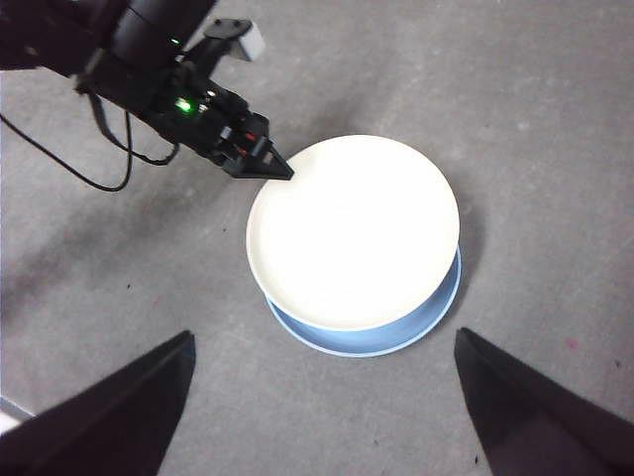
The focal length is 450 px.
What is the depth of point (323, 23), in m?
0.707
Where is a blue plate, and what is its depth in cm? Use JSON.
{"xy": [396, 332], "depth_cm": 42.0}
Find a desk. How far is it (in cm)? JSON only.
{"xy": [555, 149], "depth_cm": 51.5}
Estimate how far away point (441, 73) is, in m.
0.609
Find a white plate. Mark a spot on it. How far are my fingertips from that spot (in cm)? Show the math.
Where the fingertips would meet: at (328, 344), depth ≈ 12.3 cm
White plate: at (352, 228), depth ≈ 44.4 cm
Forward = object depth - fingertip depth = 44.4 - 12.3 = 32.1 cm
Right of the fingertips ≈ 2.6 cm
Down from the fingertips ≈ -3.8 cm
Distance = sqrt(forward^2 + right^2 + down^2) = sqrt(32.1^2 + 2.6^2 + (-3.8)^2) = 32.4 cm
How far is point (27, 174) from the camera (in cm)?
62.2
